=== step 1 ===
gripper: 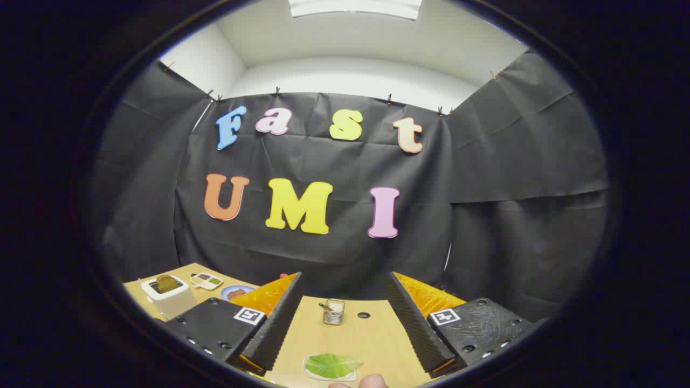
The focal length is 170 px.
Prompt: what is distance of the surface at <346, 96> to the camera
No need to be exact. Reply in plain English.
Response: The camera is separated from the surface at <346, 96> by 40in.

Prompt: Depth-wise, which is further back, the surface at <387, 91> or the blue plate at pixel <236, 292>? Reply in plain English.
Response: In this photo, of the surface at <387, 91> and the blue plate at pixel <236, 292>, the more distant one is the surface at <387, 91>.

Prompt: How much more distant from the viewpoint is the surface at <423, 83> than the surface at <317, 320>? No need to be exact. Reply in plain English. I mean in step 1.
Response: The depth gap between the surface at <317, 320> and the farther surface at <423, 83> is 22in.

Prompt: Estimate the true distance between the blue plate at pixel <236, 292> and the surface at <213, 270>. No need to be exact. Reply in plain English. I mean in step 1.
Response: The direct distance between the blue plate at pixel <236, 292> and the surface at <213, 270> works out to 17in.

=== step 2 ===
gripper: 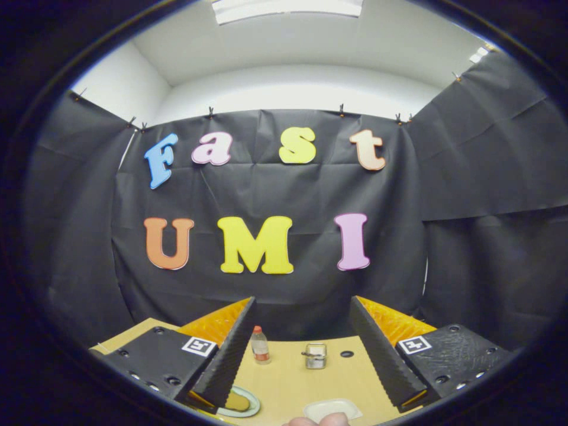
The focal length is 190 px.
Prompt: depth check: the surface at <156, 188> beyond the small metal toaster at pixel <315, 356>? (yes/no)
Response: Yes

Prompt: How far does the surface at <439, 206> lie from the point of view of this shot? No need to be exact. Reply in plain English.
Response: The surface at <439, 206> has a depth from the camera of 28in.

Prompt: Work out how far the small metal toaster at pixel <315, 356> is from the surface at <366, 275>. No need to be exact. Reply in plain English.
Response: A straight line from the small metal toaster at pixel <315, 356> to the surface at <366, 275> would be 22in long.

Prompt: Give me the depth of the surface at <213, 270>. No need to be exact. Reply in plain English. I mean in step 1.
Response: Looking through the camera, the surface at <213, 270> is about 30in away.

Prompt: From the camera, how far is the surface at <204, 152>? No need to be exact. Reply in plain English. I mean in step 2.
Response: From the lens, the surface at <204, 152> is about 38in away.

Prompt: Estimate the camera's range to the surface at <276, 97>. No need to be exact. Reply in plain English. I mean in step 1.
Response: The surface at <276, 97> is at a depth of 39in.

